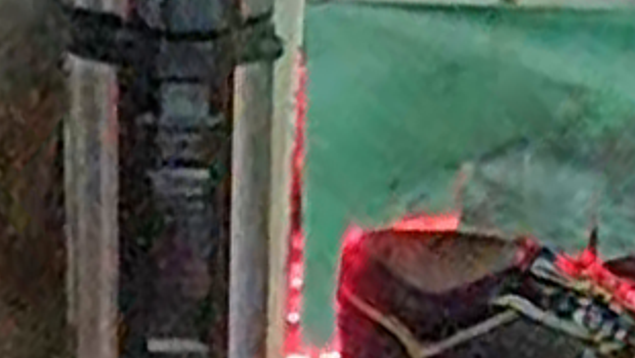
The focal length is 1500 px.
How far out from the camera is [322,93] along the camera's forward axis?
2.738 feet

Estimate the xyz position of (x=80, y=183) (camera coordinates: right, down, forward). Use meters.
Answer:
(-0.102, 0.002, 0.664)

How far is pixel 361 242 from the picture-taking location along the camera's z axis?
0.868 m

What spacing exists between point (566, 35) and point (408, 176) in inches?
4.87

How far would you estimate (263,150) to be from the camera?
68.1 cm

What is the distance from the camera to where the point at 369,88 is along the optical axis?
81.5cm

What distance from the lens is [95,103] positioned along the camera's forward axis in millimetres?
641

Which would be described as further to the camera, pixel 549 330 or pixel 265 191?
pixel 549 330

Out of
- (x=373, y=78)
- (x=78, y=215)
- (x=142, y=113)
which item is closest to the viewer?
(x=142, y=113)

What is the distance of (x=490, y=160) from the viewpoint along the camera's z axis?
2.774 ft

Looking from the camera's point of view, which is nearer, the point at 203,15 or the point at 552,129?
the point at 203,15

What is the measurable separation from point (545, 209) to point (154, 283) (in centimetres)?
31.6

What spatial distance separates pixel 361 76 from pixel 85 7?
20.8 cm

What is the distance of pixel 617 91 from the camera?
2.824ft

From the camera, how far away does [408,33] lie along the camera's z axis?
809 millimetres

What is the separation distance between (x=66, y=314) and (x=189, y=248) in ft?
0.384

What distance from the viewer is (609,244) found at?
0.855 metres

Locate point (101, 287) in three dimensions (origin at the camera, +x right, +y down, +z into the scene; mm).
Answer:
(-94, 47, 662)

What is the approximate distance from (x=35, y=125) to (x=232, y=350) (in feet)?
0.476

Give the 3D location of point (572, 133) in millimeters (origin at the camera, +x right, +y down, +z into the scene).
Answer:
(147, -26, 858)

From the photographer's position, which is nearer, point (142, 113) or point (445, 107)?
point (142, 113)

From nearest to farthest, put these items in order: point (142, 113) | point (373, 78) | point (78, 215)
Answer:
point (142, 113), point (78, 215), point (373, 78)
